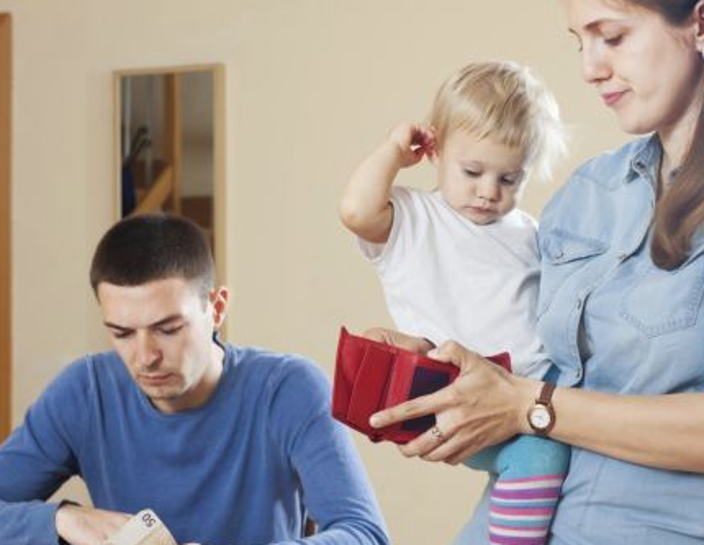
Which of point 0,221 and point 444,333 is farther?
point 0,221

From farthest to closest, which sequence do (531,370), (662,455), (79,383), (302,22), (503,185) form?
(302,22) > (79,383) > (503,185) > (531,370) > (662,455)

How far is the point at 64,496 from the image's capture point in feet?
17.0

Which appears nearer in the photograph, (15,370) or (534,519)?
(534,519)

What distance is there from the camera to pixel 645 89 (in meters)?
1.38

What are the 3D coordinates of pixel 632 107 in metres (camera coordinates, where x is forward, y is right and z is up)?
(1.39, 0.27, 0.16)

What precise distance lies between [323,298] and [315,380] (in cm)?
242

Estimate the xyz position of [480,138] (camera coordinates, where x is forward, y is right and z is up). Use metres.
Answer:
(2.03, 0.18, 0.19)

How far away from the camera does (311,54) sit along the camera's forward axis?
4.94 metres

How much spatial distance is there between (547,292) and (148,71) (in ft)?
12.5

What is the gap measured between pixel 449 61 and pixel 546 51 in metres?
0.33

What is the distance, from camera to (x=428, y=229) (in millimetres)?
1969

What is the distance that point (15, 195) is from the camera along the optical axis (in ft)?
17.6

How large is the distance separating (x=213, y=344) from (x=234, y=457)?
207mm

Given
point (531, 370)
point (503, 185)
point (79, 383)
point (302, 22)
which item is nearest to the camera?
point (531, 370)

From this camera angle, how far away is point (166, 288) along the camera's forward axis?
243 centimetres

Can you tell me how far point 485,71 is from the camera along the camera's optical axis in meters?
2.07

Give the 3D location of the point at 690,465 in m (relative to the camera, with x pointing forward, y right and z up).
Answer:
(1.30, 0.31, -0.18)

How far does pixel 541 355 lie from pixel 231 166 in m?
3.41

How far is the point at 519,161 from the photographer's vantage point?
204 cm

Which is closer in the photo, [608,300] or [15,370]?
[608,300]

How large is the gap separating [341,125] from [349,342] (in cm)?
336

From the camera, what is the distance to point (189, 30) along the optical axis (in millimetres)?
5114
